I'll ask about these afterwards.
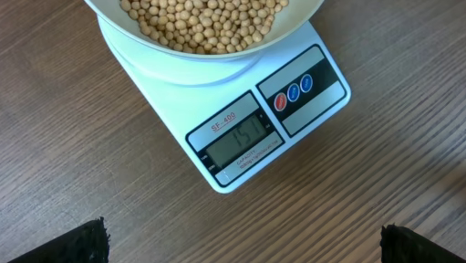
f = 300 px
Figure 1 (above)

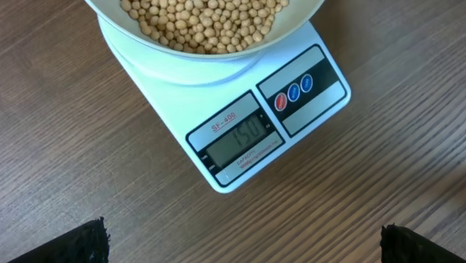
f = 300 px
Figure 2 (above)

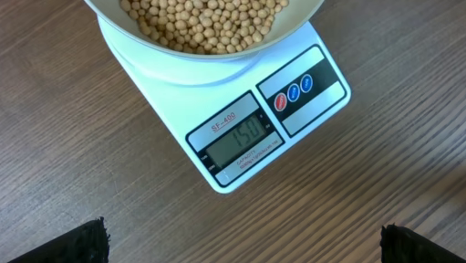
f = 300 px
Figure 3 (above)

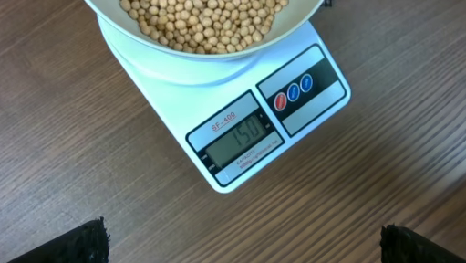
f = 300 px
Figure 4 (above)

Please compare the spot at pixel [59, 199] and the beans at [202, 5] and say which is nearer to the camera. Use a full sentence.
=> Between the spot at pixel [59, 199] and the beans at [202, 5], the lens is nearest to the beans at [202, 5].
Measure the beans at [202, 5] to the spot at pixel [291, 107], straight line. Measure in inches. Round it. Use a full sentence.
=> The distance from the beans at [202, 5] to the spot at pixel [291, 107] is 4 in.
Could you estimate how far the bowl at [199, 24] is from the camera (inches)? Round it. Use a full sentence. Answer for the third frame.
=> Relative to the camera, the bowl at [199, 24] sits at a depth of 8 in.
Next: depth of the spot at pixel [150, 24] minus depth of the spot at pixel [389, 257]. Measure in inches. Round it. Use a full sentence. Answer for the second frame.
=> Along the depth axis, the spot at pixel [150, 24] lies beyond the spot at pixel [389, 257] by 5 in.
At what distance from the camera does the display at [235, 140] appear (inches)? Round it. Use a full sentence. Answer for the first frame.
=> The scene depth at the display at [235, 140] is 10 in.
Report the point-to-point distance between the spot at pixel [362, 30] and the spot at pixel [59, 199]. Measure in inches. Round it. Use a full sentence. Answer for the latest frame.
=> A string stretched from the spot at pixel [362, 30] to the spot at pixel [59, 199] would measure 12 in.
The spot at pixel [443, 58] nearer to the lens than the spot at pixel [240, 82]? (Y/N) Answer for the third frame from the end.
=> N
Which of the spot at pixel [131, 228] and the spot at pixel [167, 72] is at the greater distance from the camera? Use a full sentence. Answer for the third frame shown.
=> Measured from the camera, the farther of the spot at pixel [131, 228] and the spot at pixel [167, 72] is the spot at pixel [131, 228].
